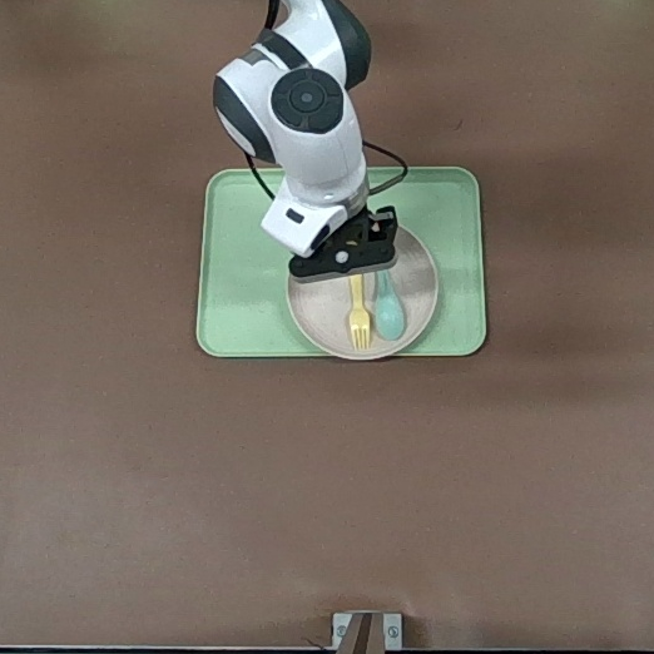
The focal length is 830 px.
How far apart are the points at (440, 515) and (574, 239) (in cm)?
41.0
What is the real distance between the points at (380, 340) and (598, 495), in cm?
33.0
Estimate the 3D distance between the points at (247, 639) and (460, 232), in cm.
57.6
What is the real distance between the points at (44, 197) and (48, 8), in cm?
32.1
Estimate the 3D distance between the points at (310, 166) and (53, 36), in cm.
67.8
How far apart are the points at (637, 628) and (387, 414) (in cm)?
37.9
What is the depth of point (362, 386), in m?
1.072
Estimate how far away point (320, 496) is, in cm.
102.4
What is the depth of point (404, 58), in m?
1.240
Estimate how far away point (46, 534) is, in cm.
101.4
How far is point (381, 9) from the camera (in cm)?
126.6
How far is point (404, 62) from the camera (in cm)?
124.0
